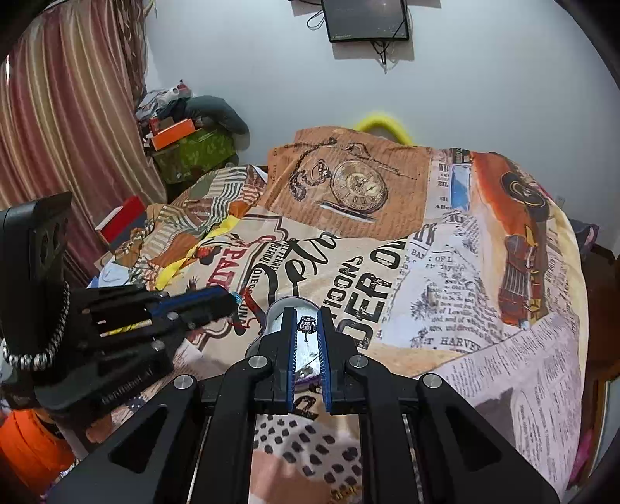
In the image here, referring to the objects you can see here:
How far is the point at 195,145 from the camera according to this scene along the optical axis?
1.288 metres

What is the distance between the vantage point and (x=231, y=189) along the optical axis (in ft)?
3.103

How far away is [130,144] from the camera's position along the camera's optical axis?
1.234 metres

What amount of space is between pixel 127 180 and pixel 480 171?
6.390 feet

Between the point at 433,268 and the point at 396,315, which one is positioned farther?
the point at 433,268

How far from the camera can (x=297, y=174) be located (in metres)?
0.511

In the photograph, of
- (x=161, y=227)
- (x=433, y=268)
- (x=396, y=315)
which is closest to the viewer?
(x=396, y=315)

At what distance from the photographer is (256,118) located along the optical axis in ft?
4.542

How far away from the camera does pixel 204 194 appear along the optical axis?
0.984 metres

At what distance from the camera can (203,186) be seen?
1024 millimetres

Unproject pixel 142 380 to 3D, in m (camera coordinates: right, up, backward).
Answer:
(-0.077, -0.060, -0.084)

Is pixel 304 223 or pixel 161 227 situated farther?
pixel 161 227

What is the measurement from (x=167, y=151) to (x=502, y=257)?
1.682m

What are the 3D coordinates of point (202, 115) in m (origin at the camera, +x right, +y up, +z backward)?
(-0.627, 0.881, -1.216)

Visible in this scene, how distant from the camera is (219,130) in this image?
4.603ft

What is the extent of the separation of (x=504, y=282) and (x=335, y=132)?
1.732ft

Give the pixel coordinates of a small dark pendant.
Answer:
(307,325)

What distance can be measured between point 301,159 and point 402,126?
2.948ft

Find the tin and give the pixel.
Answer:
[277,312]
